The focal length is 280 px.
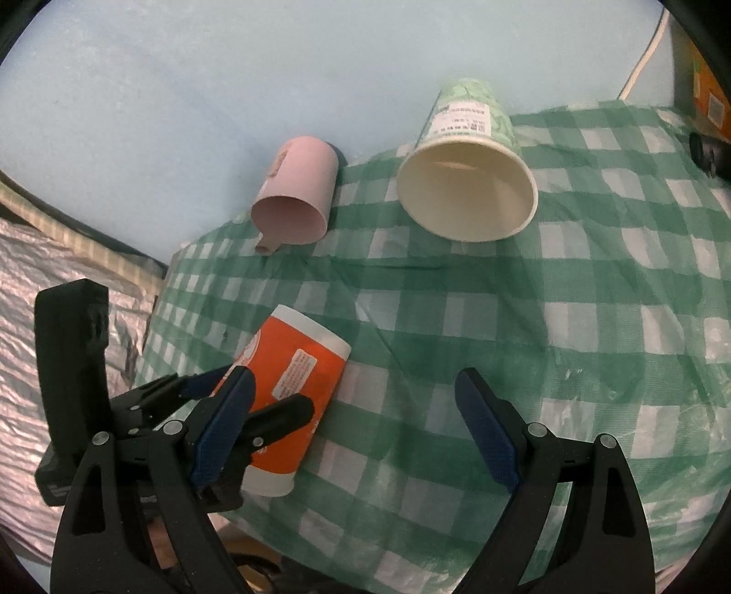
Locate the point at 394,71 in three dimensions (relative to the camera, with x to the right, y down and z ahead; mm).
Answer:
(36, -203, 193)

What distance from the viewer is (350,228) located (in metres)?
0.254

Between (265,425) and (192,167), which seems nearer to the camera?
(265,425)

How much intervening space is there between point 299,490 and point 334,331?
0.431ft

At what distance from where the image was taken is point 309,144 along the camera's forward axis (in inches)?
9.84

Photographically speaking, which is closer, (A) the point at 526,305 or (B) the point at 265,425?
(B) the point at 265,425

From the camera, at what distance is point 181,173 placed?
327 millimetres

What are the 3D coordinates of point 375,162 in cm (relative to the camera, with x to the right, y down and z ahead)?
(2.2, -14.2, 27.4)

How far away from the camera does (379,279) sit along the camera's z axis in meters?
0.215

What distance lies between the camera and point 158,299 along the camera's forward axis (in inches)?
18.93

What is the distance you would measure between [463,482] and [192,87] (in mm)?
414

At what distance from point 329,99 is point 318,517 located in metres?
0.363

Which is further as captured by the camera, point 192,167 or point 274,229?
point 192,167

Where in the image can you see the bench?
[594, 365]

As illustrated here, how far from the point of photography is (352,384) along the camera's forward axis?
19.2 centimetres

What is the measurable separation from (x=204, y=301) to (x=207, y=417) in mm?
322

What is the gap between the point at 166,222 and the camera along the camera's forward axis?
0.442 meters

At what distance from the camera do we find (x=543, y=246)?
154 millimetres
